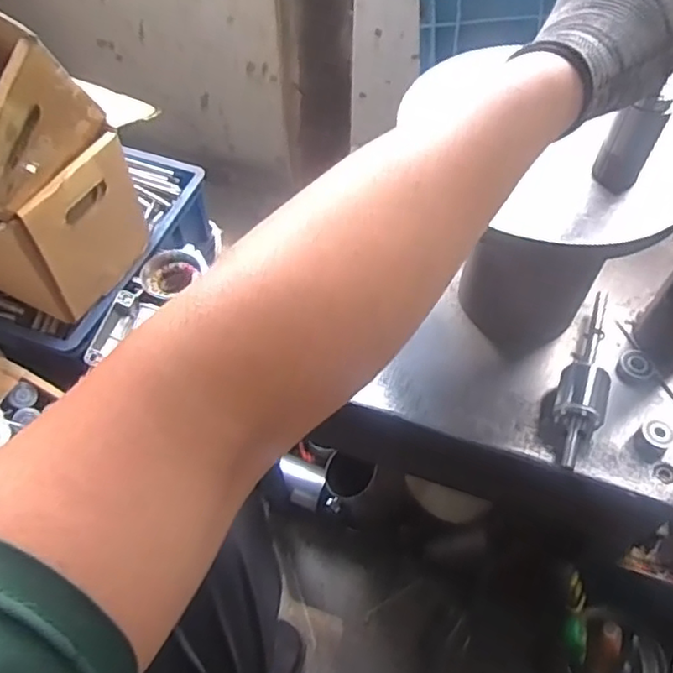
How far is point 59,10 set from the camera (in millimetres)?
1248

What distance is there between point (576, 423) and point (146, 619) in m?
0.452

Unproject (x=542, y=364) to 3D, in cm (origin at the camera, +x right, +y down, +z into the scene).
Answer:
(22.1, 3.0, 64.6)

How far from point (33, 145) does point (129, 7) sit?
2.274ft

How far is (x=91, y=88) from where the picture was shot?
0.779 m

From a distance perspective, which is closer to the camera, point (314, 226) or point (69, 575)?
point (69, 575)

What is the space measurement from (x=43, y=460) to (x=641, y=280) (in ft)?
2.229

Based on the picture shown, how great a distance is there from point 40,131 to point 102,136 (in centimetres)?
11.6

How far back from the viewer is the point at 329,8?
470mm

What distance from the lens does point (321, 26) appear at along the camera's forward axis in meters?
0.480

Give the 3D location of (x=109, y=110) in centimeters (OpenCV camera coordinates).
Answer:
(-29.2, -29.1, 78.4)

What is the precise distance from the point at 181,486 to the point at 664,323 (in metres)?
0.549

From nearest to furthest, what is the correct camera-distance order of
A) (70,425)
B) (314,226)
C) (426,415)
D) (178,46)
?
(70,425) < (314,226) < (426,415) < (178,46)

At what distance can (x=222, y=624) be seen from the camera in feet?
1.634

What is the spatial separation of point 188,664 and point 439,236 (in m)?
0.406

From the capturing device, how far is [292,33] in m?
0.497

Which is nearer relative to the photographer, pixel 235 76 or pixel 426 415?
pixel 426 415

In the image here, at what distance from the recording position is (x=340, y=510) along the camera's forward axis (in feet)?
3.039

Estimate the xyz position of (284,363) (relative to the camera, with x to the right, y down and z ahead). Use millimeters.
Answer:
(-21, 11, 239)

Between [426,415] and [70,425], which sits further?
[426,415]

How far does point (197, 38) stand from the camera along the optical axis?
1237 millimetres

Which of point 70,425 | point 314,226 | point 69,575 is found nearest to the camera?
point 69,575

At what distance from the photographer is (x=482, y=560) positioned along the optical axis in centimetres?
86.1
